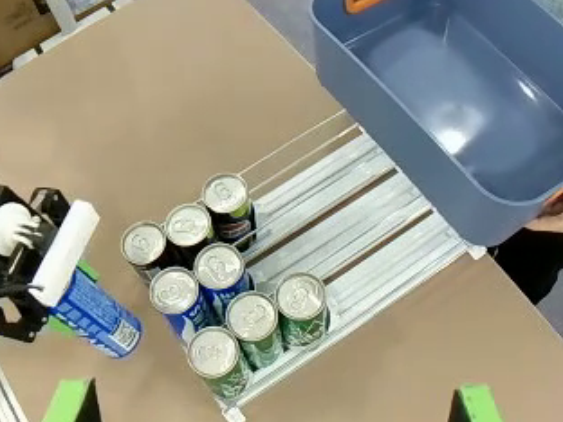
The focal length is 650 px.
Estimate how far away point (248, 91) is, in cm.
94.0
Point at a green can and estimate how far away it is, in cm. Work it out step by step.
Location: (213, 354)
Endpoints: (203, 378), (237, 346)
Apparent size = √((237 − 203)² + (378 − 346)²) = 47 px
Real size ≈ 4.6 cm
Depth = focal length × real size ÷ apparent size = 650 × 4.6 ÷ 47 = 63.6 cm
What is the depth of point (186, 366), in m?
0.77
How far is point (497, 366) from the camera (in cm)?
72.7
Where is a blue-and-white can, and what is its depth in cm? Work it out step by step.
Location: (92, 314)
Endpoints: (85, 337), (112, 299)
Apparent size = √((112 − 85)² + (337 − 299)²) = 47 px
Real size ≈ 4.6 cm
Depth = focal length × real size ÷ apparent size = 650 × 4.6 ÷ 47 = 63.6 cm
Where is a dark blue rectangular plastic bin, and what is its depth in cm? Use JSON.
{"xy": [477, 92], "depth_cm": 63.1}
